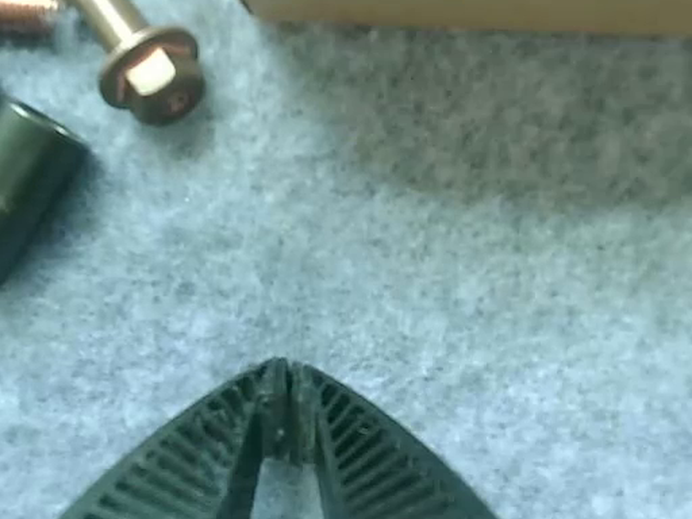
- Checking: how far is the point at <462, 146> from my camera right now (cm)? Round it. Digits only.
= 12
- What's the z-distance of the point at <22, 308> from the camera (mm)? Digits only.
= 126
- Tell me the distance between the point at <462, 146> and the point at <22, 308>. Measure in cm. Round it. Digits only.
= 10
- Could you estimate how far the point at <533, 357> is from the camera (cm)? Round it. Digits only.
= 12
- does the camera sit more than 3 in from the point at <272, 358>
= yes
